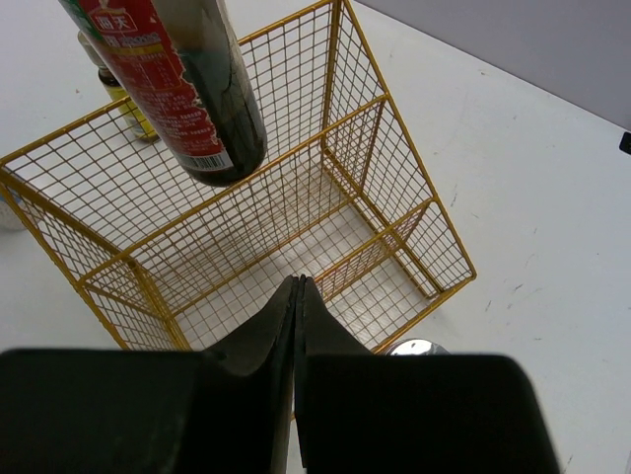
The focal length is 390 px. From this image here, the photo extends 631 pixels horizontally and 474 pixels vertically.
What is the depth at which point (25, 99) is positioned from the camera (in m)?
0.511

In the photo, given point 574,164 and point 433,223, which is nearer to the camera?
point 433,223

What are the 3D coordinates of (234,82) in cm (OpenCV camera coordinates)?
(-4.5, -8.8, 21.2)

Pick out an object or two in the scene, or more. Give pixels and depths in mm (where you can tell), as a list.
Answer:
- basket [405, 139]
- bottle [177, 89]: 192 mm

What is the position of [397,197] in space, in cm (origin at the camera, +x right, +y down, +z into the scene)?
(10.2, -5.6, 48.1)

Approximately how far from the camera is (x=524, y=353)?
426 mm

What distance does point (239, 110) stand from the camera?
22.7 cm

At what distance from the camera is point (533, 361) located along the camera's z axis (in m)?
0.423

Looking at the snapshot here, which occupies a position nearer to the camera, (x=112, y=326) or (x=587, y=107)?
(x=112, y=326)

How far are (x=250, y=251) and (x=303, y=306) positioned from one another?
0.350m

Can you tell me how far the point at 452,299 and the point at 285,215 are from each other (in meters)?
0.218

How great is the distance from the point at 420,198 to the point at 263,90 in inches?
10.12

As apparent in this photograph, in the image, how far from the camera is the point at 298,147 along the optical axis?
0.271 metres

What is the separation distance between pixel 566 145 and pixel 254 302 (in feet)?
1.508

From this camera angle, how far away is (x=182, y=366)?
1.29 inches

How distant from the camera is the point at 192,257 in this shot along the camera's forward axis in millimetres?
445

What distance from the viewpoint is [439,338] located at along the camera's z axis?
428mm

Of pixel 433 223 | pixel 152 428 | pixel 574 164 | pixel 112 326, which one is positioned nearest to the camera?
pixel 152 428
